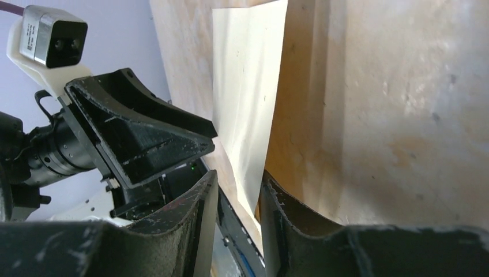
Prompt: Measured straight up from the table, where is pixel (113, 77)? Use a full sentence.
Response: Measured up from the table, pixel (113, 77) is at 3.6 in.

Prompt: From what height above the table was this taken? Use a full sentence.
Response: The camera is 3.0 in above the table.

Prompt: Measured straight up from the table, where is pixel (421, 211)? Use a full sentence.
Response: Measured up from the table, pixel (421, 211) is at 0.0 in.

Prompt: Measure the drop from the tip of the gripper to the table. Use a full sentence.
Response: The fingertips are 1.3 in off the table.

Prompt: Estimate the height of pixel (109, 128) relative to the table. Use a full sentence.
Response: Pixel (109, 128) is 4.1 in above the table.

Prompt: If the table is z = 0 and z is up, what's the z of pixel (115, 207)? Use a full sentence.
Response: Relative to the table, the height of pixel (115, 207) is 6.1 in.

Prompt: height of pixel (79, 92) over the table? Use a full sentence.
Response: Pixel (79, 92) is 4.6 in above the table.

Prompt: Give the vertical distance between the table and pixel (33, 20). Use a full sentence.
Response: Measured up from the table, pixel (33, 20) is at 5.3 in.

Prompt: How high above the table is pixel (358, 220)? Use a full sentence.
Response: Measured up from the table, pixel (358, 220) is at 0.0 in.

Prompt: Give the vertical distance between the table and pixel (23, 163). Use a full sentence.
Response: Measured up from the table, pixel (23, 163) is at 7.5 in.

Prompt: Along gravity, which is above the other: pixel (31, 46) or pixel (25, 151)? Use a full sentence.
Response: The one that's higher is pixel (25, 151).

